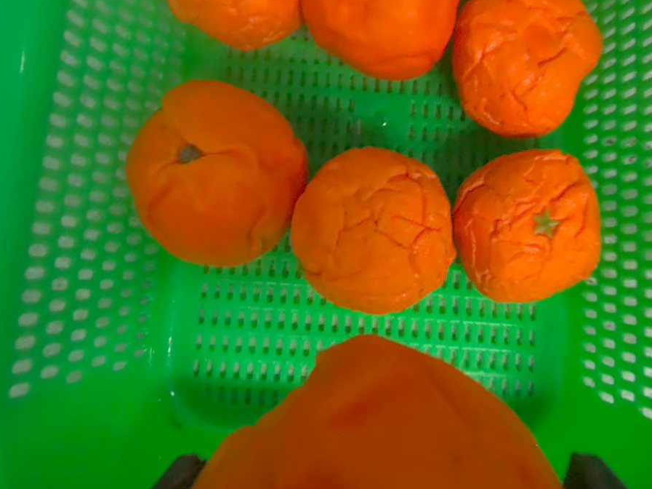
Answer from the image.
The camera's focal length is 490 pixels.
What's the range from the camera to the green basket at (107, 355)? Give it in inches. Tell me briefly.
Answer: The range from the camera to the green basket at (107, 355) is 7.9 inches.
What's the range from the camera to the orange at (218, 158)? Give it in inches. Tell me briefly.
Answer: The range from the camera to the orange at (218, 158) is 7.2 inches.
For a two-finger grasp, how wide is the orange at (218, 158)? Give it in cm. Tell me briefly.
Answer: Side to side, the width of the orange at (218, 158) is about 6.4 centimeters.
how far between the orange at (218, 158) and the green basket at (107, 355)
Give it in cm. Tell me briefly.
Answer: The orange at (218, 158) and the green basket at (107, 355) are 9.2 centimeters apart.
